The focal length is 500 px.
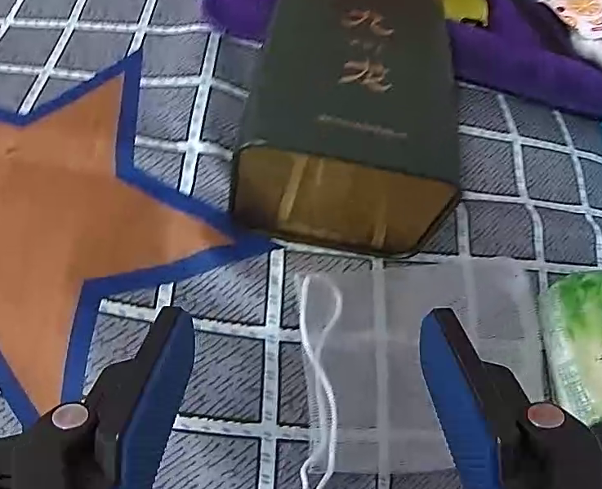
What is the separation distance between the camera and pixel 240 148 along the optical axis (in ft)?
0.530

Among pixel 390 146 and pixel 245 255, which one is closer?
pixel 390 146

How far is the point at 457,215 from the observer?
0.762 ft

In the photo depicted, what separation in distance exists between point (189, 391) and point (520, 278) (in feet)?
0.513

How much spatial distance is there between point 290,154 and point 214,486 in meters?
0.118

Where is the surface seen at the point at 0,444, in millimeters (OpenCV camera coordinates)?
(-54, 37, 74)

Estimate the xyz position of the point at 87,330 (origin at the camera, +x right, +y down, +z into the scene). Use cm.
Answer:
(-8.1, 3.4, 17.7)

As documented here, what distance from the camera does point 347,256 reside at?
21.2cm

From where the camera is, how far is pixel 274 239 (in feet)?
0.695

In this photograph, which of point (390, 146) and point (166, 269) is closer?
point (390, 146)

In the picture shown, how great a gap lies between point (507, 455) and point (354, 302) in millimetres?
133

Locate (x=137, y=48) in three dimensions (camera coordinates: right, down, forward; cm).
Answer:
(-8.8, -10.3, 24.3)

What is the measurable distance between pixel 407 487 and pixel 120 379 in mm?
130

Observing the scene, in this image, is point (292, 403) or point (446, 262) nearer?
point (292, 403)

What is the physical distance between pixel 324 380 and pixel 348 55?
0.403 ft

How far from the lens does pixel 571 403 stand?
0.184 m

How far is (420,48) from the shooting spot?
0.624 ft

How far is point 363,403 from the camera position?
0.185 meters

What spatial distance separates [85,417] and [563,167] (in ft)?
0.893

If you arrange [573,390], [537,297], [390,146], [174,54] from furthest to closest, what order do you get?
1. [174,54]
2. [537,297]
3. [573,390]
4. [390,146]

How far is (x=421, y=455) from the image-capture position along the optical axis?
0.179 meters

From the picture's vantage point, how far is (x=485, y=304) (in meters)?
0.214

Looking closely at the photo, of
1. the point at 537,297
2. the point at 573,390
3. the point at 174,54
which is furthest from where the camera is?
the point at 174,54
